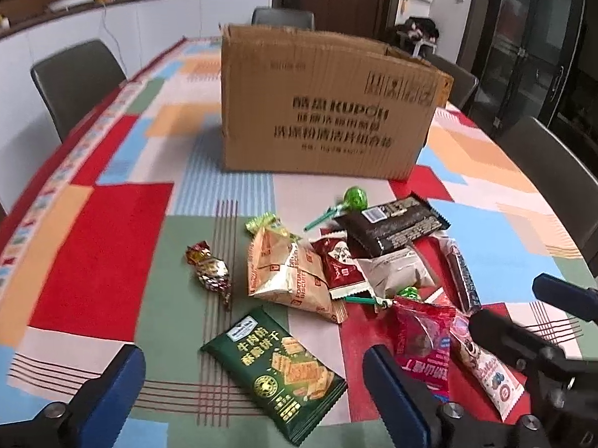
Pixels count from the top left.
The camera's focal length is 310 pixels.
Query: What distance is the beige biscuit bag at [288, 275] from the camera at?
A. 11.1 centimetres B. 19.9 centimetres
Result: B
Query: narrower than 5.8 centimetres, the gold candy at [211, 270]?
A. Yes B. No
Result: A
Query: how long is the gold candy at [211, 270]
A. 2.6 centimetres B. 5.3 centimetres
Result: B
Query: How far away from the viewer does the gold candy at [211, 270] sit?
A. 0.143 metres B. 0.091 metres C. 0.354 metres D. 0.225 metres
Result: D
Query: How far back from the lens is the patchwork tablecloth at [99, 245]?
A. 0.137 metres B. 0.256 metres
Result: B
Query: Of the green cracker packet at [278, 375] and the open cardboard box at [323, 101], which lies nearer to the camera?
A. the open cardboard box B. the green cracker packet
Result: B
